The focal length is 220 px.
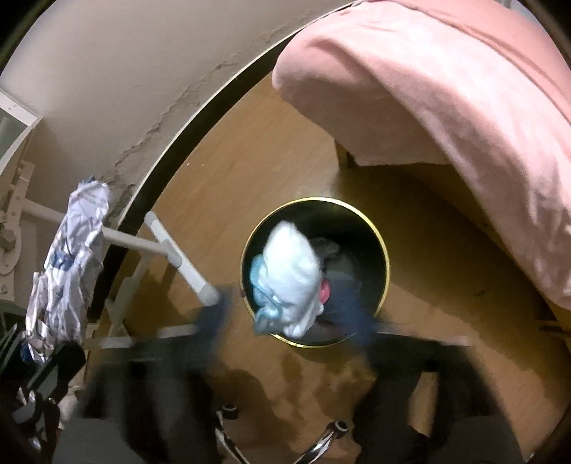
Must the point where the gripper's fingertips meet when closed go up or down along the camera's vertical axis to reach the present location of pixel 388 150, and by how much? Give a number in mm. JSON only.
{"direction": "up", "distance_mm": 159}

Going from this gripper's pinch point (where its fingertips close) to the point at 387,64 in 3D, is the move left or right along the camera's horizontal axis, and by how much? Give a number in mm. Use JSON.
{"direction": "right", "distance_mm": 104}

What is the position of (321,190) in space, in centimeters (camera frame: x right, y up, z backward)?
(10.5, 13.2, -62.7)

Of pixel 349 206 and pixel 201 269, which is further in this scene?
pixel 201 269

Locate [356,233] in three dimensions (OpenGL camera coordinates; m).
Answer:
(0.138, 0.004, -0.412)

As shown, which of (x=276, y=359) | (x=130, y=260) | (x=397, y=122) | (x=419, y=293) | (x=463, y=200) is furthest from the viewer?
(x=130, y=260)

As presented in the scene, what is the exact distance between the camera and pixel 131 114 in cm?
52.7

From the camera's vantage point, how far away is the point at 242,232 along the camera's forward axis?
2.180ft

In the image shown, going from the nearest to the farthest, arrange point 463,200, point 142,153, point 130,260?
point 463,200 < point 142,153 < point 130,260

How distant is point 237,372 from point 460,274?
714mm

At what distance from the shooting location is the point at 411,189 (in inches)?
21.74

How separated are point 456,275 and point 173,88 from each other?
1100 mm

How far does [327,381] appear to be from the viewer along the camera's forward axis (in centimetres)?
49.7

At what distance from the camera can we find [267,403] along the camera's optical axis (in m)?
0.52

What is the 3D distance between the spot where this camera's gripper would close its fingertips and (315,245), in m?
0.40

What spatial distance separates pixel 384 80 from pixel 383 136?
0.10m

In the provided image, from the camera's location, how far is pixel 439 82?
5.40 inches

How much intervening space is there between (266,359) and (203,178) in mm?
656

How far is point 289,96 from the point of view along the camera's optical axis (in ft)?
0.93

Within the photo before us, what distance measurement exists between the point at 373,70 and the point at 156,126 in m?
0.78

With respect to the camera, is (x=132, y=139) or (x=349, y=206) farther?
(x=132, y=139)

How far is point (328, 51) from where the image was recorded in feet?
0.61

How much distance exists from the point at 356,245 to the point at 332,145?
362mm

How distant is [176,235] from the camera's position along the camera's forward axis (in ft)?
2.43

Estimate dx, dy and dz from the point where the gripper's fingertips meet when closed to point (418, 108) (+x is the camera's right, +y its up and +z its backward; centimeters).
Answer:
(13.6, 16.7, -3.8)

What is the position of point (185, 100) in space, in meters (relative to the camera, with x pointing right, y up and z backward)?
(-0.385, 0.523, -0.665)

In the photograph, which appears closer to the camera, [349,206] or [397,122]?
[397,122]
